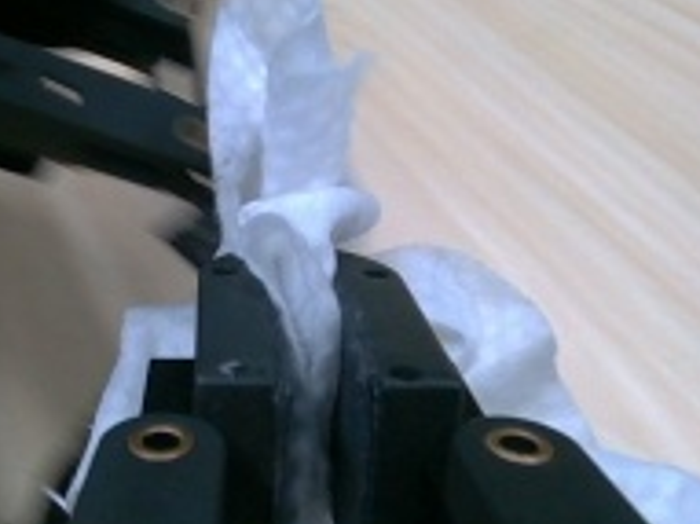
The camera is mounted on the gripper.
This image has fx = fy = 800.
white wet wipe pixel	<291, 210>
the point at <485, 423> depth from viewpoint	3 inches.
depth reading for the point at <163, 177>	5 inches.
